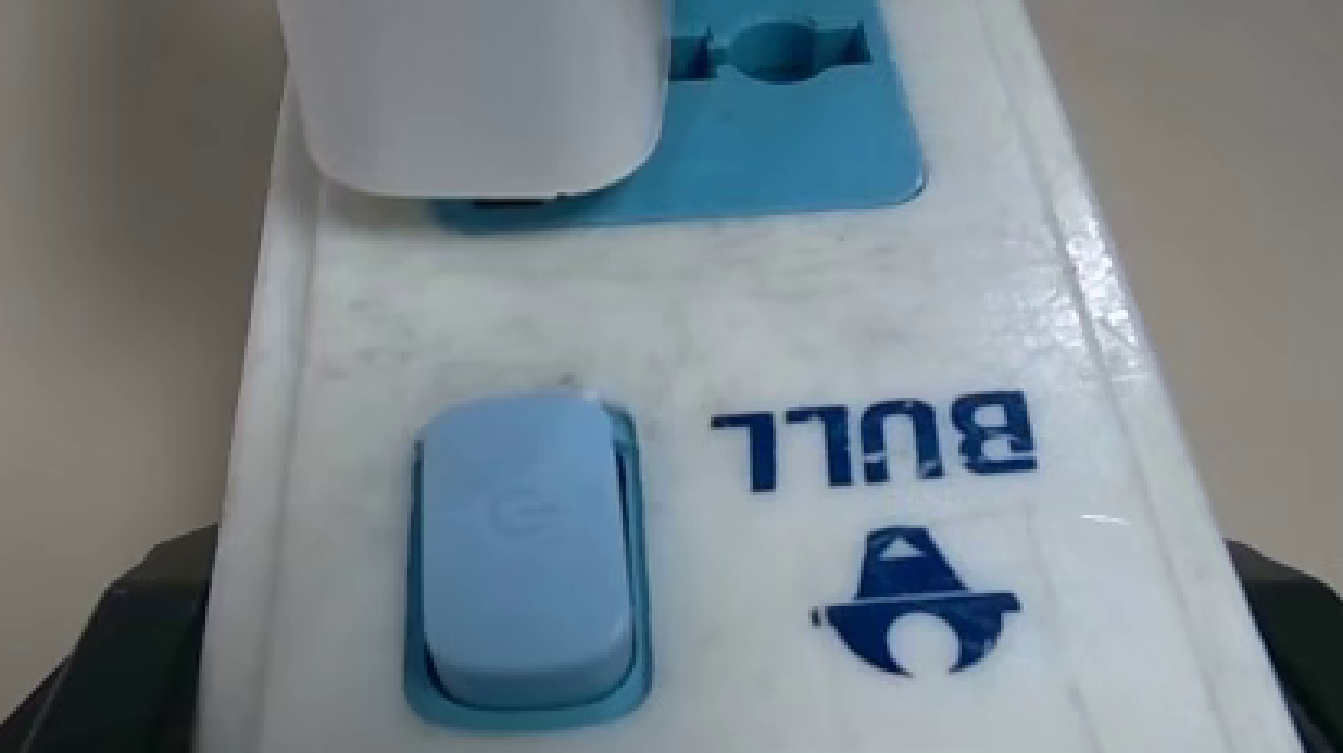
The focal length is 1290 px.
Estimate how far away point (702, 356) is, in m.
0.08
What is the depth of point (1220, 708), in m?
0.07
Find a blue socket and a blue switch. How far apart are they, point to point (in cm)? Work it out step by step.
Blue socket: at (770, 109), depth ≈ 8.8 cm
Blue switch: at (523, 546), depth ≈ 6.9 cm
Offset across the image ≈ 3.3 cm
Depth offset = 8.8 - 6.9 = 1.9 cm
Straight-line distance = √(offset across the image² + depth offset²) = √(3.3² + 1.9²) = 3.8 cm
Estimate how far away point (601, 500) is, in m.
0.07
